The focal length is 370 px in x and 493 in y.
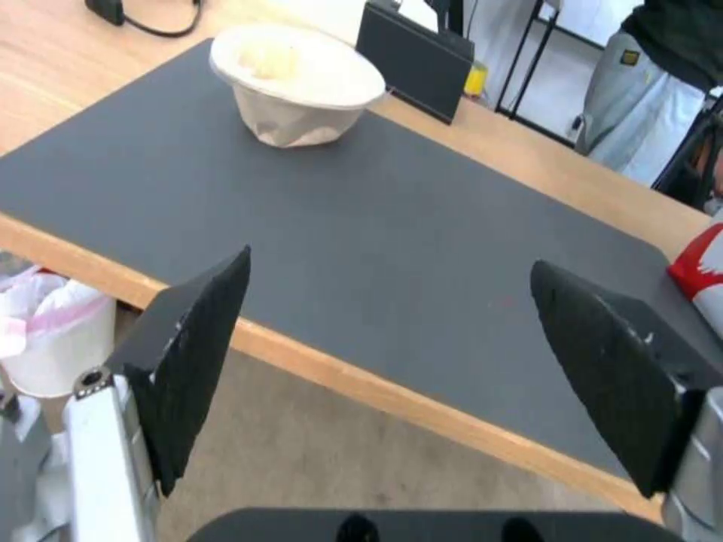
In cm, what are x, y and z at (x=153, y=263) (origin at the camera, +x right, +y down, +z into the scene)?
(-15.3, -0.5, 27.4)

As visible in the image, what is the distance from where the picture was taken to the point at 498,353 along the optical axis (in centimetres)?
33.1

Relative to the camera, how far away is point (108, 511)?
0.202ft

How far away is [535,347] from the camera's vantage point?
1.149ft

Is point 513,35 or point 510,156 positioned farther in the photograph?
point 513,35

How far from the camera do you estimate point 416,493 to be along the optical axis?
105.9 centimetres

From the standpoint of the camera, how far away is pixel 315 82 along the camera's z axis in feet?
1.526

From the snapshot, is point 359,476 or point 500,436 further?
point 359,476

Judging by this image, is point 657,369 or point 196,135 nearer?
point 657,369

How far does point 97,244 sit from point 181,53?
31.1cm

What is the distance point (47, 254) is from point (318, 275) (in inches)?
7.83

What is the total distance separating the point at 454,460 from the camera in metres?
1.163

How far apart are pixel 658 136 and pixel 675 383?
4.665 ft

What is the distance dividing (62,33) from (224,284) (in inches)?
19.26

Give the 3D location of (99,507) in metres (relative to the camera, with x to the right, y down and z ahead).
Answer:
(-0.043, 0.030, 0.061)

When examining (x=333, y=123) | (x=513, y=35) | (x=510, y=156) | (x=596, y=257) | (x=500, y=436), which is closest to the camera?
(x=500, y=436)

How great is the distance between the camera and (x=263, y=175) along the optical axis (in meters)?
0.384

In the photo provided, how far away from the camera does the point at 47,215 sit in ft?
0.882

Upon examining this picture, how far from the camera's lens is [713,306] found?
18.55 inches

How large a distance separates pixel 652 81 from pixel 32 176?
1458mm

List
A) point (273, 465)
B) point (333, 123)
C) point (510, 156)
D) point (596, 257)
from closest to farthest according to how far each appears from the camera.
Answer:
point (333, 123) → point (596, 257) → point (510, 156) → point (273, 465)

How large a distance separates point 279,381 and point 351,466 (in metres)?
0.295

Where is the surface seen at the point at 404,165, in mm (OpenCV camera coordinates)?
(61, -108, 495)
